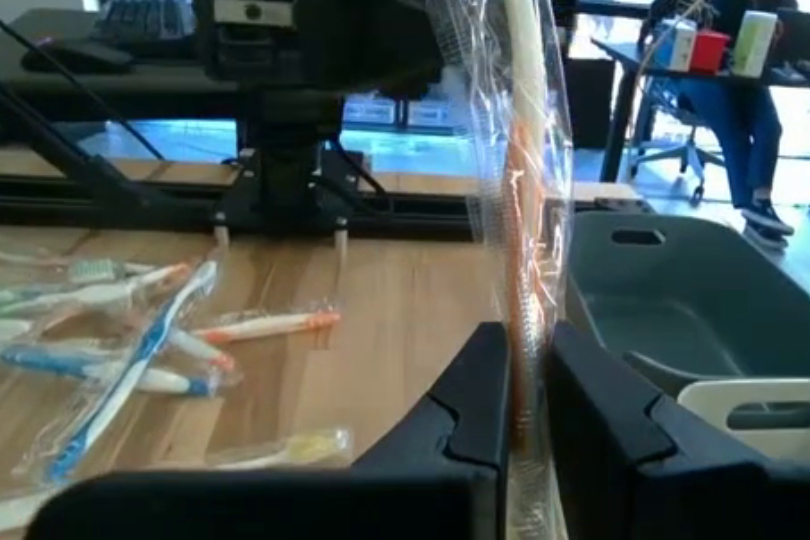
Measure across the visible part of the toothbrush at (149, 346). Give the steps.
Physical size: about 17.3 cm
Edge pixels: (49, 480), (214, 262)
Apparent size = sqrt((214 - 49)^2 + (480 - 262)^2) = 273 px
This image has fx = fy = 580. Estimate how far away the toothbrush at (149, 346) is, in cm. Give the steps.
Distance from the camera = focal length * physical size / apparent size = 580 * 17.3 / 273 = 36.8 cm
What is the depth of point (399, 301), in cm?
46.7
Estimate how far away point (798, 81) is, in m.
2.08
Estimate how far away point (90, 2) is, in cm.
293.0
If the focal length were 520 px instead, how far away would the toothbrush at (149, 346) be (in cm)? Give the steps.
Distance from the camera = focal length * physical size / apparent size = 520 * 17.3 / 273 = 33.0 cm
